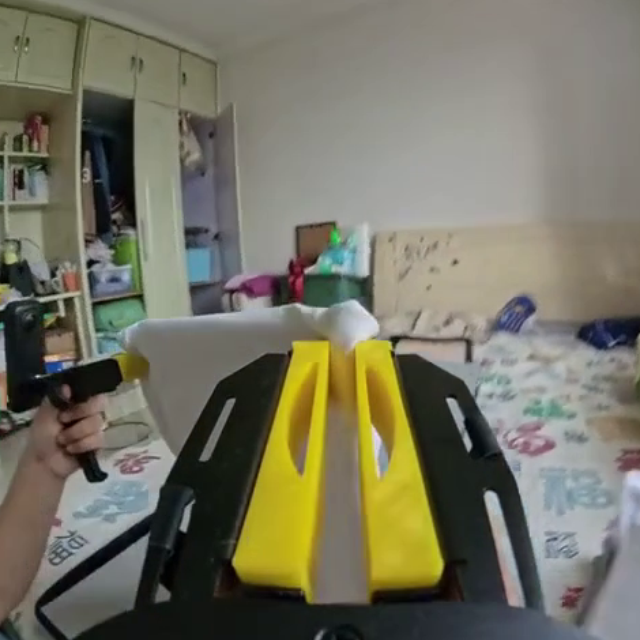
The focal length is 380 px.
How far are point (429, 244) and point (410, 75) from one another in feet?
4.838

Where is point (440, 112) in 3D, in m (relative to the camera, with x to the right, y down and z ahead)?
(0.951, -1.694, 2.776)

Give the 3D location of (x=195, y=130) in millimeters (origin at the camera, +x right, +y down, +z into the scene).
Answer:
(-1303, -1983, 3644)

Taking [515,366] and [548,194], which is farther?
[548,194]

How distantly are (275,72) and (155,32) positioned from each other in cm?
126.4

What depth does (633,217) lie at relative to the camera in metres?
2.168

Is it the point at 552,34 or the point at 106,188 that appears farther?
the point at 106,188

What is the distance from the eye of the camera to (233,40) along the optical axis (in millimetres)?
3403

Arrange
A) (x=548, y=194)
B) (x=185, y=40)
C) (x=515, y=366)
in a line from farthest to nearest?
(x=185, y=40)
(x=548, y=194)
(x=515, y=366)

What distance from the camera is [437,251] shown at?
115.39 inches

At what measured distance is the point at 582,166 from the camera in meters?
2.315

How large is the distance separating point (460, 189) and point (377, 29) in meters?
1.705

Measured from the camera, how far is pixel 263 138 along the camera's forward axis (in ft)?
11.739

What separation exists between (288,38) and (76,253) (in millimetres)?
2844

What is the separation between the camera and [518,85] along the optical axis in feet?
7.984

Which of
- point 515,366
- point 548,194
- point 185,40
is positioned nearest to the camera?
point 515,366

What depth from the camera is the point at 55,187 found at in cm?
282.5

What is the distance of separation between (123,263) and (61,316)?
72.3 cm

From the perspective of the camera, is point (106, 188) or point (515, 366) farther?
point (106, 188)

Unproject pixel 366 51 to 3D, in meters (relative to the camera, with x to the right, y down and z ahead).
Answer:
(0.390, -2.418, 2.973)

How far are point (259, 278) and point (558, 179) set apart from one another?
2.565 metres

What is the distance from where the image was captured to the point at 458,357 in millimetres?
2114

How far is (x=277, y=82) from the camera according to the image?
3421 millimetres
